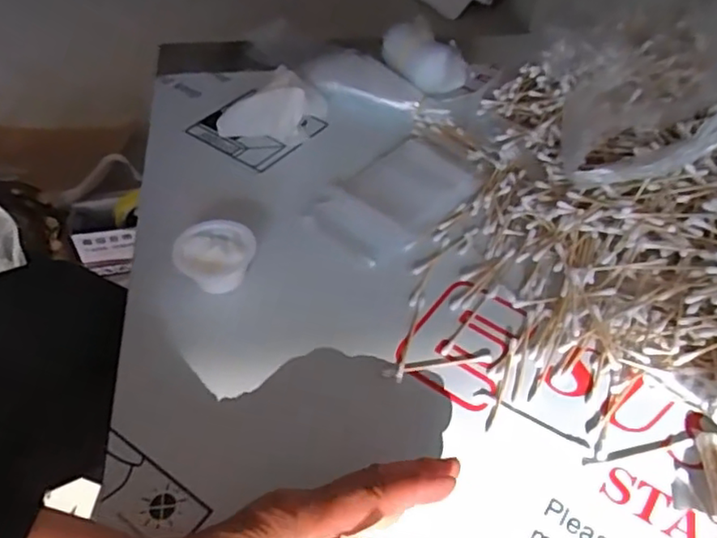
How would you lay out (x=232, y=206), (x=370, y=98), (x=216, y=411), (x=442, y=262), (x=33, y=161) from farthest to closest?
(x=33, y=161) → (x=370, y=98) → (x=232, y=206) → (x=442, y=262) → (x=216, y=411)

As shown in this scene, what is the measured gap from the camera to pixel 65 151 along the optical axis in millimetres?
1306

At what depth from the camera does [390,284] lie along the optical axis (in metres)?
0.44

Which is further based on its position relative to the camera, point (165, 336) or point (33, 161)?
point (33, 161)

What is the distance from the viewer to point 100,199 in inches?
40.03

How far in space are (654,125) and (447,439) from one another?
316mm

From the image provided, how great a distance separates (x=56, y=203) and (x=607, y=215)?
0.86 m

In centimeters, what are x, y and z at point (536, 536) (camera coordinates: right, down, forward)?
(9.7, 14.6, 33.3)

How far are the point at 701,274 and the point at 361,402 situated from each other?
0.24 metres

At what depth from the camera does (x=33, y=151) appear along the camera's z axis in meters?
1.30

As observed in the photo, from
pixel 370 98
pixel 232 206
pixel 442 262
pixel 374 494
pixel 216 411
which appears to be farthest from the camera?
pixel 370 98

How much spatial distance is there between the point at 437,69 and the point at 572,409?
1.136 feet

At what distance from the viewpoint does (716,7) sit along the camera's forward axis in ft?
1.75

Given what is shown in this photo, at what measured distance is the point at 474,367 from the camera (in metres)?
0.40

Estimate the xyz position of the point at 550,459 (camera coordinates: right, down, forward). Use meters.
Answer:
(0.113, 0.112, 0.360)

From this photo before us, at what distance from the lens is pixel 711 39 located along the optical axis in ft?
1.76

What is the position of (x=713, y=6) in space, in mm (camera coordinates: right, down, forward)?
(316, -233, 536)

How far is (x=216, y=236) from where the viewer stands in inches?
17.52

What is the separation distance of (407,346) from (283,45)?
1.282ft

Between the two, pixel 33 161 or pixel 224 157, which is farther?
pixel 33 161

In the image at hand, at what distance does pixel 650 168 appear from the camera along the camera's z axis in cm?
41.9

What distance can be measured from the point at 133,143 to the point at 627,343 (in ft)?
3.83

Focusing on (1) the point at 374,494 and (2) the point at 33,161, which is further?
(2) the point at 33,161
